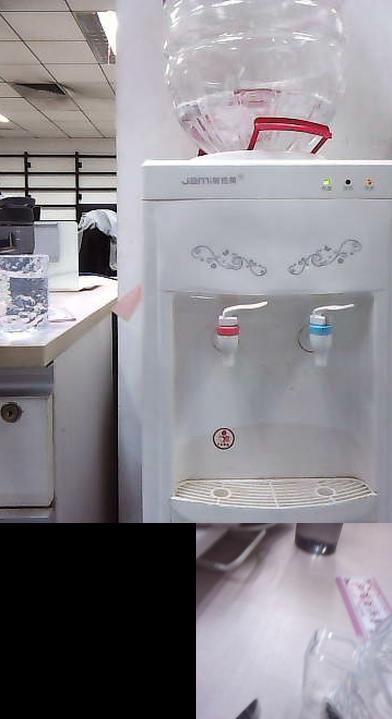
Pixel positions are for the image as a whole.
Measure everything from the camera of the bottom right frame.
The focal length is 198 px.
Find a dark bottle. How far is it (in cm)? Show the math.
Pixel: (319, 537)
Endpoints: (295, 539), (338, 539)
Size in pixels = 338 − 295 = 43 px
True size ≈ 6.9 cm
Depth = focal length × true size ÷ size in pixels = 198 × 6.9 ÷ 43 = 31.8 cm
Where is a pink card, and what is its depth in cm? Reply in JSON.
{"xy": [367, 603], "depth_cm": 25.9}
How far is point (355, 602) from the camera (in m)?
0.256
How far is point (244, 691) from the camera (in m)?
0.162
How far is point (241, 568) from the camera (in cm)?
25.9
